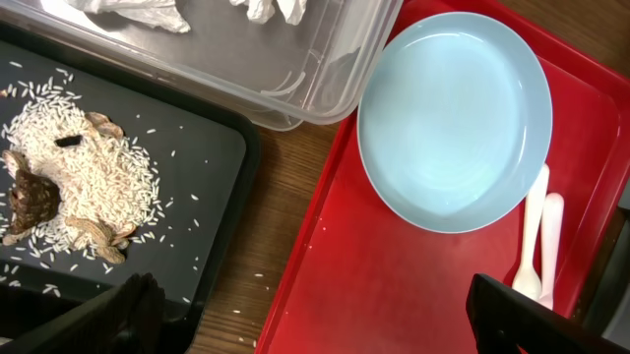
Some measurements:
Estimate the left/right move needed to align the gripper with the light blue bowl at (456, 106). -> 5 inches right
fingertips to the light blue bowl at (456, 106), forward component along the gripper's axis only? -> 8 inches
What's the left-right separation from the fingertips to the black tray at (218, 137)? -> 3 inches left
how far forward must the claw go to be level with the black tray at (218, 137) -> 7 inches
